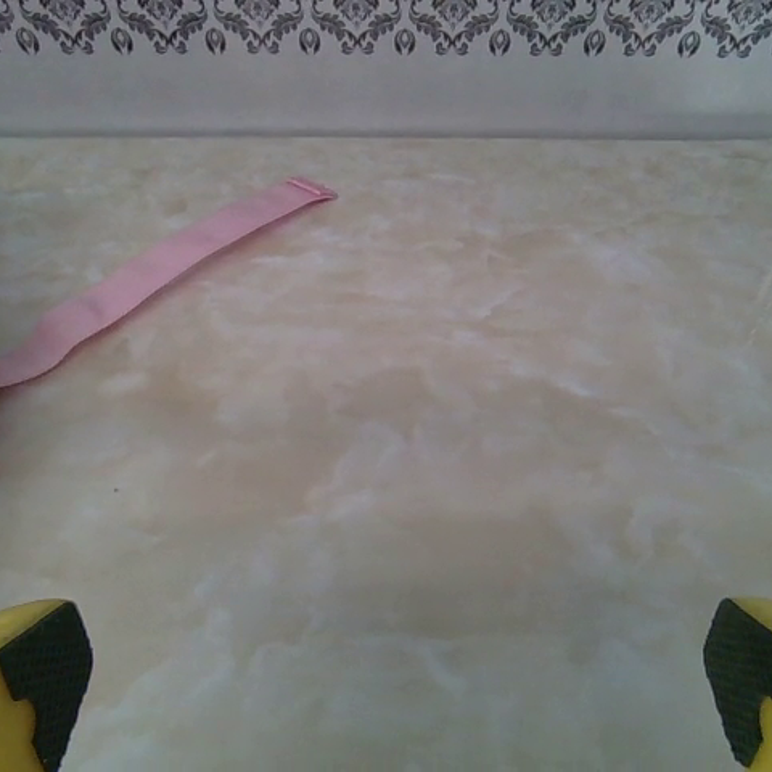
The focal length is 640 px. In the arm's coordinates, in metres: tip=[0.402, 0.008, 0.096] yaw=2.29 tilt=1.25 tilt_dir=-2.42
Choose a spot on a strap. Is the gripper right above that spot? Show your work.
Strap: at (142, 282)
Where the gripper would land: below the image
Gap right in the image ≈ -0.118 m
Gap up in the image ≈ 0.203 m
Image right, in the arm's axes = (cos(yaw), sin(yaw)) = (cos(2.29), sin(2.29)) = (-0.659, 0.752)
Image up, in the arm's axes = (-sin(yaw), cos(yaw)) = (-0.752, -0.659)
Move = gap right · image right + gap up · image up = -0.118 · (-0.659, 0.752) + 0.203 · (-0.752, -0.659) = (-0.075, -0.223) m
Target = tip + move = (0.402, 0.008) + (-0.075, -0.223) = (0.327, -0.215) m
Length of the move = √((-0.075)² + (-0.223)²) = 0.235 m
Lined up (within 0.02 m)? 0.235 ≥ 0.02, so no
